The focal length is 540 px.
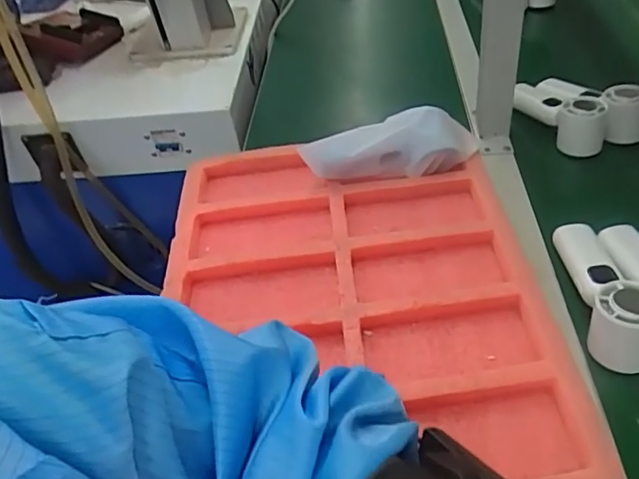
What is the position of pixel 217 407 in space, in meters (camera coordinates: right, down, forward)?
(-0.051, 0.087, 0.291)

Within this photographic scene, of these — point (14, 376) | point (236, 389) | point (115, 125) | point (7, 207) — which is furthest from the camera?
point (7, 207)

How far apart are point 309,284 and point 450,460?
0.810 ft

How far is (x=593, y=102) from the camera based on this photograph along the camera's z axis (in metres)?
0.603

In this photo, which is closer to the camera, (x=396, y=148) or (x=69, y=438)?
(x=69, y=438)

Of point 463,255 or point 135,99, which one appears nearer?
point 463,255

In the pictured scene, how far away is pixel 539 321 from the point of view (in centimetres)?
44.0

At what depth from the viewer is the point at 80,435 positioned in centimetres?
22.8

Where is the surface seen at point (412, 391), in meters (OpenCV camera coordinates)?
(0.070, 0.114, 0.404)

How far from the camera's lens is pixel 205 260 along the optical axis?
522mm

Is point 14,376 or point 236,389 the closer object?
point 14,376

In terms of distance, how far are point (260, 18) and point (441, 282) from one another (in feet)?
2.102

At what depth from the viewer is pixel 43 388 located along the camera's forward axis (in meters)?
0.228

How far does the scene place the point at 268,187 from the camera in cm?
60.0

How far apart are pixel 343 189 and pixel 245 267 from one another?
0.131m

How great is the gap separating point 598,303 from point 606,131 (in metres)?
0.297

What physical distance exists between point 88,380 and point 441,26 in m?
0.933

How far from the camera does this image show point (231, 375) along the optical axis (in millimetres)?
298

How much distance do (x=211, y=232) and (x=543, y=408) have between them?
13.91 inches

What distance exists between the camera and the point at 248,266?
1.722ft

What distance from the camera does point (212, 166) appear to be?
2.035 ft

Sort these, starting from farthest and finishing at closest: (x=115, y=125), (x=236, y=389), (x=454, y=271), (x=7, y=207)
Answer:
(x=7, y=207) > (x=115, y=125) > (x=454, y=271) > (x=236, y=389)

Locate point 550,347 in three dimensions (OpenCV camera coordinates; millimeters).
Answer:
(184, 86, 414)
